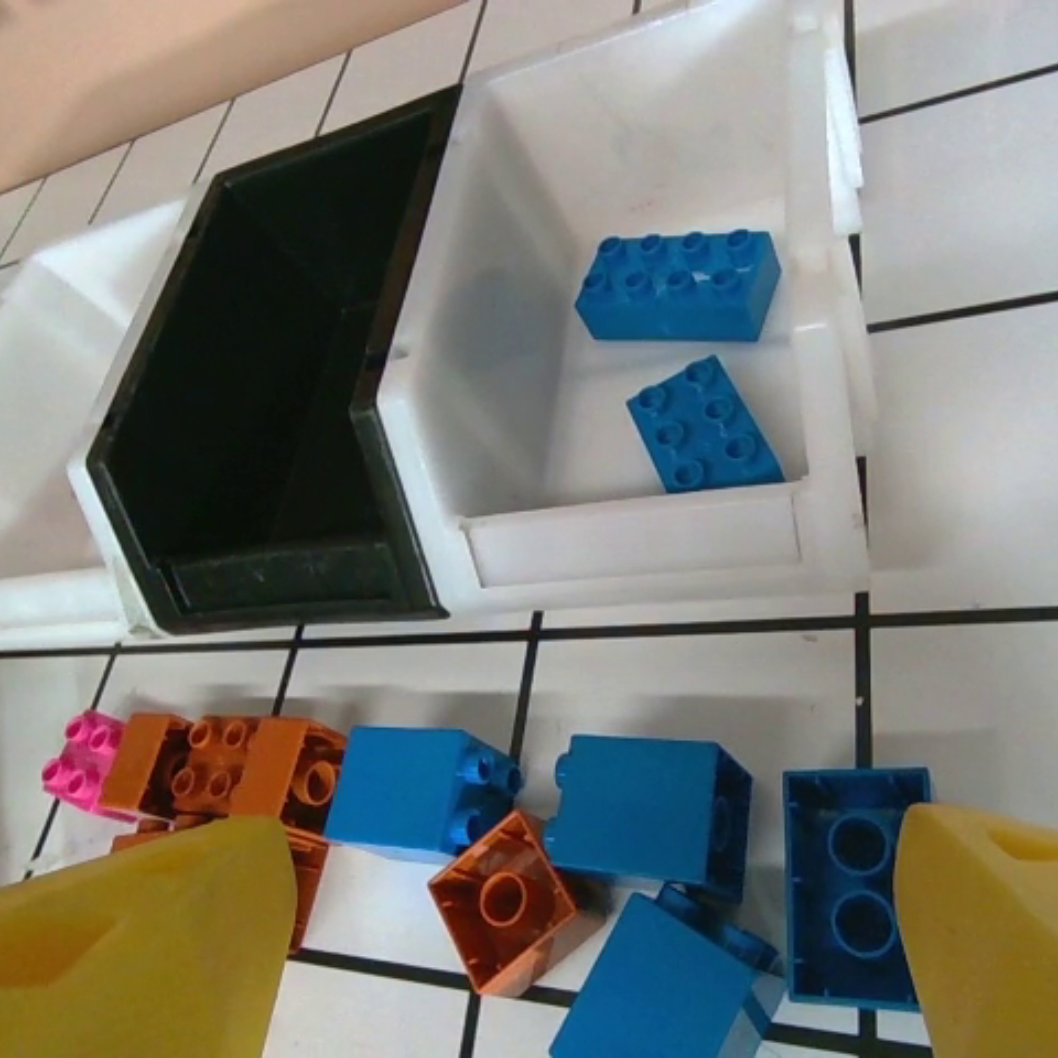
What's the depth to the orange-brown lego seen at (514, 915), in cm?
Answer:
The depth is 21.8cm.
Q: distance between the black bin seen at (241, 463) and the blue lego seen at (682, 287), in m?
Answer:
About 0.180m apart.
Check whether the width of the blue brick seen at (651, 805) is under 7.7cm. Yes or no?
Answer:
yes
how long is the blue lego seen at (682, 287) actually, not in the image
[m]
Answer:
I'd say 0.066m.
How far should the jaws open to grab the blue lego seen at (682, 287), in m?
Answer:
0.036m or so.
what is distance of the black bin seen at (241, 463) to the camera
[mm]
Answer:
337mm, roughly.
